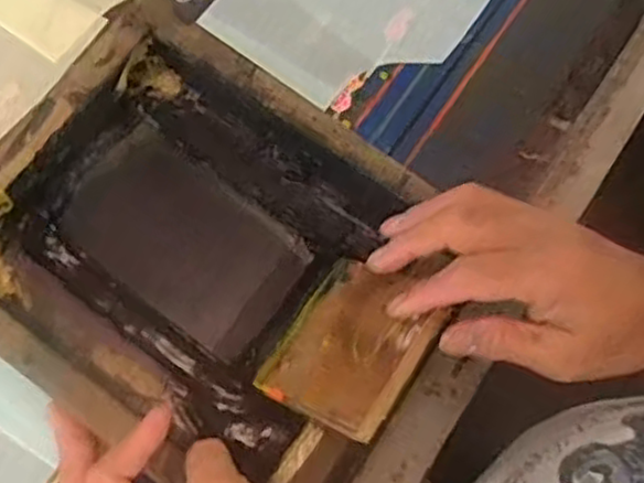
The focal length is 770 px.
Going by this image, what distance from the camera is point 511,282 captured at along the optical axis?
1.330 ft

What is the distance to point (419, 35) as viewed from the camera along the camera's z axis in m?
0.596

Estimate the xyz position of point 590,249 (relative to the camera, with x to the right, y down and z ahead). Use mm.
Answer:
(140, 4, 410)

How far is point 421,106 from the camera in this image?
594mm

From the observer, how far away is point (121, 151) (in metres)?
0.534

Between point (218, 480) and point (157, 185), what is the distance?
225mm

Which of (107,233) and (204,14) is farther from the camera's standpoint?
(204,14)

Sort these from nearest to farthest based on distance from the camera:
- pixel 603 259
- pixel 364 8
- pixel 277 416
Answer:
pixel 603 259 < pixel 277 416 < pixel 364 8

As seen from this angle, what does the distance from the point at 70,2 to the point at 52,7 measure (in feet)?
0.045

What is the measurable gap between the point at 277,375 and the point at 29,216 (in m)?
0.197

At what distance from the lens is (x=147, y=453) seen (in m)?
0.407

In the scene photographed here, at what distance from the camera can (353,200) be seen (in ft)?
1.788

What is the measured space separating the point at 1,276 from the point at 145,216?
103mm

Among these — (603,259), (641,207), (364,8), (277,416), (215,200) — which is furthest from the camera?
(641,207)

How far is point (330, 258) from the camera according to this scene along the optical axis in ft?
1.727

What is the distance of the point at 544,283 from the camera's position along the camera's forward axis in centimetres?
40.0

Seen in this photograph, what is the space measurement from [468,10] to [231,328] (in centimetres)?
31.1

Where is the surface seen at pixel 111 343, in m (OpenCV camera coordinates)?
(-0.136, 0.066, 0.494)

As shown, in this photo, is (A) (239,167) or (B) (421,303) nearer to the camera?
(B) (421,303)

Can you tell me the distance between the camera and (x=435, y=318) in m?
0.434

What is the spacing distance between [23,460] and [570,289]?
0.345 metres

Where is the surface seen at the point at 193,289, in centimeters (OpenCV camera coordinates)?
(-8.9, 3.3, 53.4)

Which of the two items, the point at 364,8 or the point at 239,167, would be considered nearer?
the point at 239,167
